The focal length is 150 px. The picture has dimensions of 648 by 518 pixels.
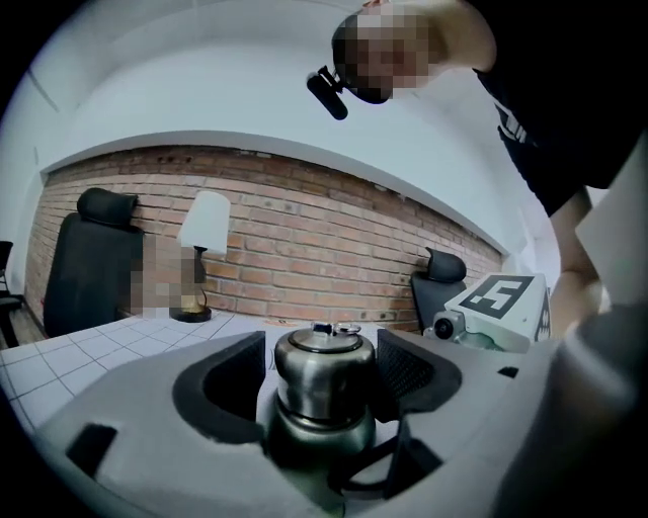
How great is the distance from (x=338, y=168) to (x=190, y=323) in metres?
0.804

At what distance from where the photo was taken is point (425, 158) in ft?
2.379

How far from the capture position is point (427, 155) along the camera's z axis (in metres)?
0.738

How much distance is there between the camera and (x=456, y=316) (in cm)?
9.7

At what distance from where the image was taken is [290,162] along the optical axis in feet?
2.097

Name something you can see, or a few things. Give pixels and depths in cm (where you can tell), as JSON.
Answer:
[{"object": "brick wall", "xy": [305, 247], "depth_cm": 61.4}, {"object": "white-shaded lamp", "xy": [207, 223], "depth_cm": 36.4}, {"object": "black chair", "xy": [96, 264]}]

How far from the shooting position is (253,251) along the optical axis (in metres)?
0.553

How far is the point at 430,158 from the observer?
74.3 centimetres

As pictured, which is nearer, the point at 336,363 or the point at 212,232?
the point at 336,363

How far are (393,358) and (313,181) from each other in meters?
0.723

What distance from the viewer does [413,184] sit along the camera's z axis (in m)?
0.656

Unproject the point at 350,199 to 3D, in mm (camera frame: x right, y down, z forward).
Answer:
(125, -277, 704)

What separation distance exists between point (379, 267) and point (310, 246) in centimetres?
34.3

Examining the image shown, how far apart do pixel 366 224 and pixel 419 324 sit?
0.521m

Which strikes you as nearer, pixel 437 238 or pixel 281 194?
pixel 281 194

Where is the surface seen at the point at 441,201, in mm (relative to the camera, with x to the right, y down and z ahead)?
(677, -320, 725)

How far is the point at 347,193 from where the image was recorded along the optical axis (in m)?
0.704

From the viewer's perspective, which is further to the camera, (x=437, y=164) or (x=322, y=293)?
(x=437, y=164)
